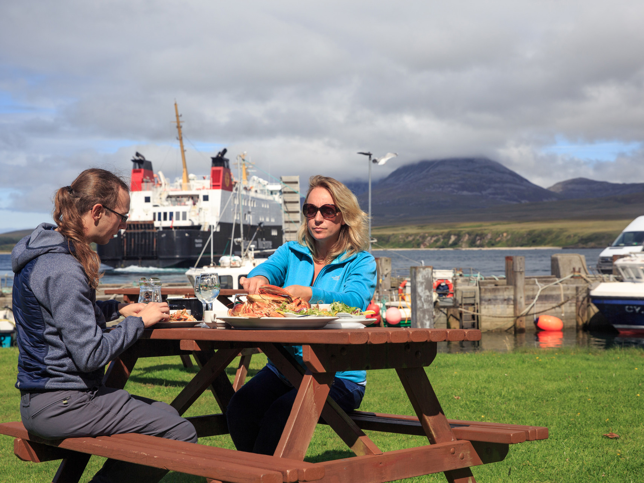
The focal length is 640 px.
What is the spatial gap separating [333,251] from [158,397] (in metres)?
4.06

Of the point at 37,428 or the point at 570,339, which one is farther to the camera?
the point at 570,339

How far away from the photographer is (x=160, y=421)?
2792 mm

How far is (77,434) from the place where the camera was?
106 inches

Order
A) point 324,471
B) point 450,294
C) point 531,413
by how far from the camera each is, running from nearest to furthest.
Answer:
point 324,471 → point 531,413 → point 450,294

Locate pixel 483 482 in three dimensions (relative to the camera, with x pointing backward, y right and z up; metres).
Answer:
(-4.00, 1.02, -1.52)

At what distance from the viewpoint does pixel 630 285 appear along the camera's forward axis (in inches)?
812

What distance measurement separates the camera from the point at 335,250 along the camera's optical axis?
3.71 m

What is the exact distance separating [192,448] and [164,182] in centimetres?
5591

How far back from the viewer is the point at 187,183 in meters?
56.8

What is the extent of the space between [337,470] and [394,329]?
0.58m

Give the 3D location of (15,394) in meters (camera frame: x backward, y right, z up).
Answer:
(-7.05, -3.35, -1.67)

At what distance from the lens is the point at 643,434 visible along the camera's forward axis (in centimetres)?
505

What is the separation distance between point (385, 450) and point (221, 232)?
50877 millimetres

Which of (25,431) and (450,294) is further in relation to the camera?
(450,294)

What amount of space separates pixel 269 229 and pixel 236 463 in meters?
59.6

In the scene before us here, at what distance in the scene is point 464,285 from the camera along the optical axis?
23533 millimetres

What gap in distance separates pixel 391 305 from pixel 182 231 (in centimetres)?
3392

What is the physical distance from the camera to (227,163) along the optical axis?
2218 inches

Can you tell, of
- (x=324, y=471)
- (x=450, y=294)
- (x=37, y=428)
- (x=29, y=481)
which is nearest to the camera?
(x=324, y=471)

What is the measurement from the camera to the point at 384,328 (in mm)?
2641

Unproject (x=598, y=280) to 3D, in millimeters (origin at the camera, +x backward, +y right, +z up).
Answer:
(-24430, 10737, -1530)
